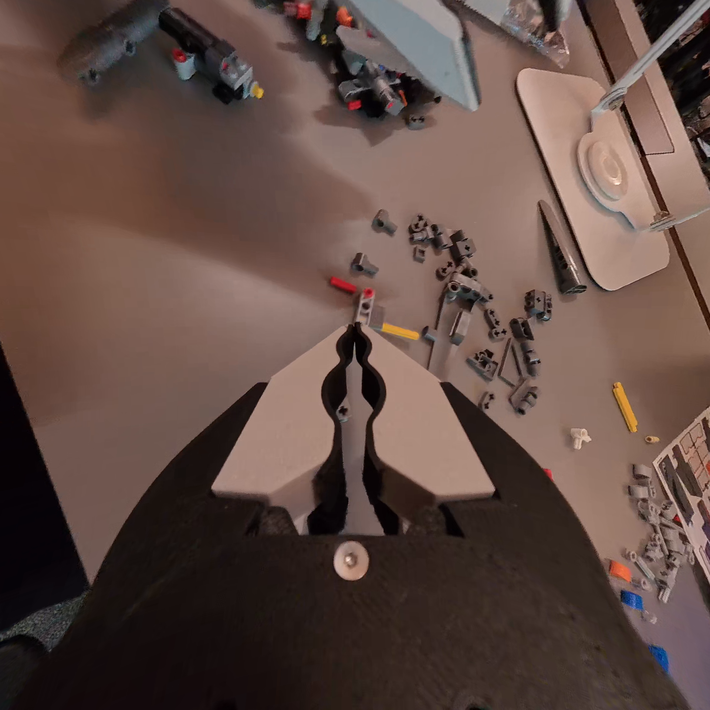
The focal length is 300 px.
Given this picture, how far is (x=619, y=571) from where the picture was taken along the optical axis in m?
0.216

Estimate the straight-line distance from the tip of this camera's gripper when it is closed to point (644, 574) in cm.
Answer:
30.6

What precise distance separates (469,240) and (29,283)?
23.5cm

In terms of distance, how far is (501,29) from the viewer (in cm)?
28.5

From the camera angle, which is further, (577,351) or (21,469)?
(577,351)

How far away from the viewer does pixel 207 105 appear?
159 mm

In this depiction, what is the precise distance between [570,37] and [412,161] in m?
0.328

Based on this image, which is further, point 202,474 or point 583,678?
point 202,474

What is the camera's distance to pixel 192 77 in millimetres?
159

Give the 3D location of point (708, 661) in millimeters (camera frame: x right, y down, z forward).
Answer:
(294, 254, 248)

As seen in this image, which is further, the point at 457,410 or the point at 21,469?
the point at 21,469

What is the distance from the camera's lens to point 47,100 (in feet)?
0.430

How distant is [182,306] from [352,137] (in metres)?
0.154

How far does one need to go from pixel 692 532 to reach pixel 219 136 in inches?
18.51

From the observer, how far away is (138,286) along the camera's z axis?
0.133m

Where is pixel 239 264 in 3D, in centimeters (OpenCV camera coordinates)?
(-5.9, -4.6, 15.2)

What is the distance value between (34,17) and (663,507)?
512 mm

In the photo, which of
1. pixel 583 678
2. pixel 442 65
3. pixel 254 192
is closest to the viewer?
pixel 583 678

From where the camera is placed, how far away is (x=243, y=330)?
0.485 ft

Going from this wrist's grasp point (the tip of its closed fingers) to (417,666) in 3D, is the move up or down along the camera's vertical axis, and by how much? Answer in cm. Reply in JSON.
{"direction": "down", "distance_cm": 5.6}

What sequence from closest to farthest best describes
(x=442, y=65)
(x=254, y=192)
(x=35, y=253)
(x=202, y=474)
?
(x=202, y=474) < (x=442, y=65) < (x=35, y=253) < (x=254, y=192)

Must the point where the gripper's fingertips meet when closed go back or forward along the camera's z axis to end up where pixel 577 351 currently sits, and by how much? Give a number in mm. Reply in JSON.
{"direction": "forward", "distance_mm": 97}

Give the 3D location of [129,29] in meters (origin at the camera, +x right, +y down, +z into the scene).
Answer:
(-0.103, -0.149, 0.136)

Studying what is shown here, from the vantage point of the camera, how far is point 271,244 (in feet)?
0.528

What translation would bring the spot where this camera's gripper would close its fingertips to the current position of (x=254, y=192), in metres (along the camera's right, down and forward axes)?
(-0.055, -0.074, 0.009)

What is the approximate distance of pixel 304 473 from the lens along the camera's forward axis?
0.221 feet

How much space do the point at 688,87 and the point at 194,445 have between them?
13.581 ft
